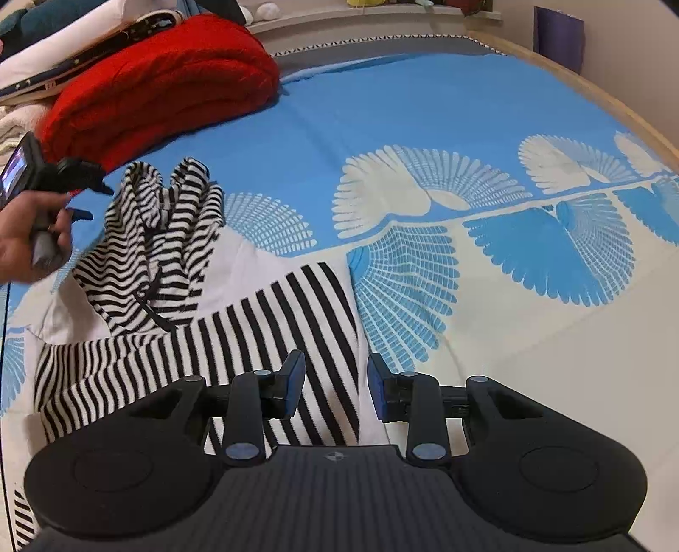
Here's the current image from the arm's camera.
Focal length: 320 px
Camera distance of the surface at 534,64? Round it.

66cm.

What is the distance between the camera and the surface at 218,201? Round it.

40cm.

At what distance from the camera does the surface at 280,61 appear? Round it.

81cm.

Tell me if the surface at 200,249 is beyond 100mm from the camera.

Yes.

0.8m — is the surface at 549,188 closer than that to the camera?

Yes.

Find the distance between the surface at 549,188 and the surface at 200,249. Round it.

46cm.

